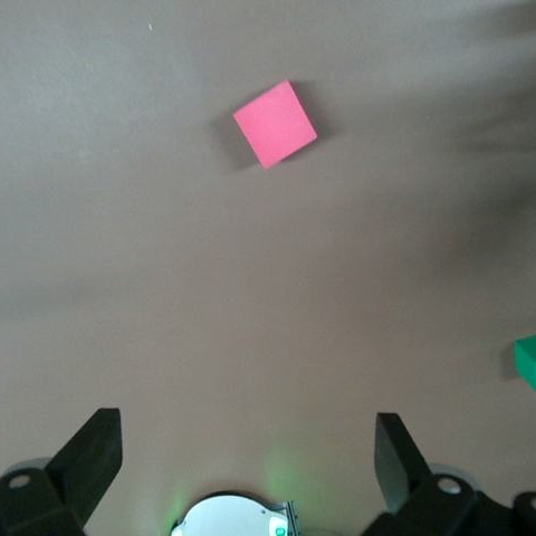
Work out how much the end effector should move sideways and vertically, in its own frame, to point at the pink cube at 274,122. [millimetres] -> 8 millimetres to the right; 181 millimetres up
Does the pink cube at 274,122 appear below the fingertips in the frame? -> no
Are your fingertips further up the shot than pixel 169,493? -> yes
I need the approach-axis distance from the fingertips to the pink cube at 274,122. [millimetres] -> about 258 millimetres
